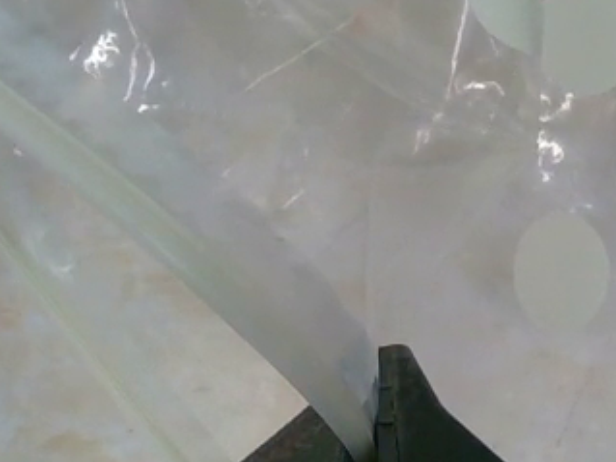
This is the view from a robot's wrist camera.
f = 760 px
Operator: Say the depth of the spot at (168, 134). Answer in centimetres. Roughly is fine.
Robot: I'd estimate 27 centimetres.
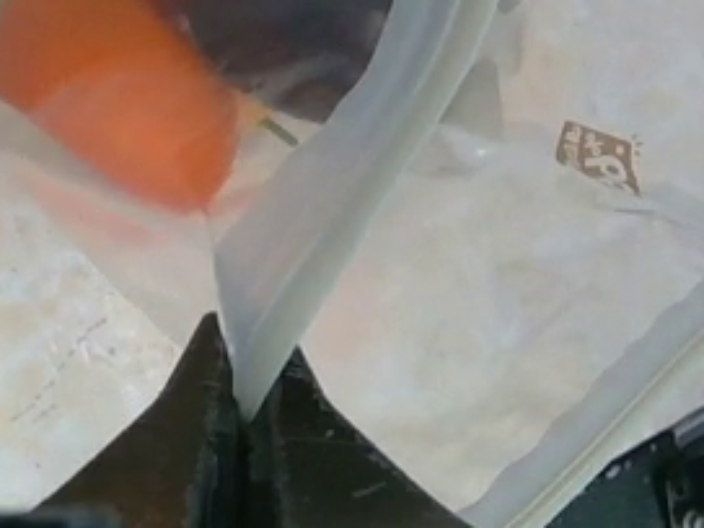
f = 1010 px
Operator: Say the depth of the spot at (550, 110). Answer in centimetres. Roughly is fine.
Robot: I'd estimate 49 centimetres.
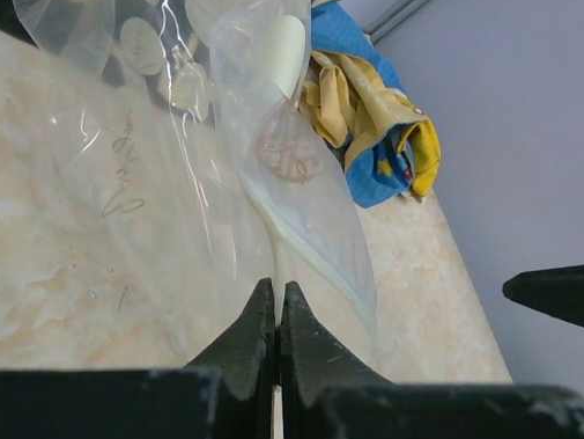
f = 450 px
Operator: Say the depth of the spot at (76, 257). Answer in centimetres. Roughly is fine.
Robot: I'd estimate 31 centimetres.
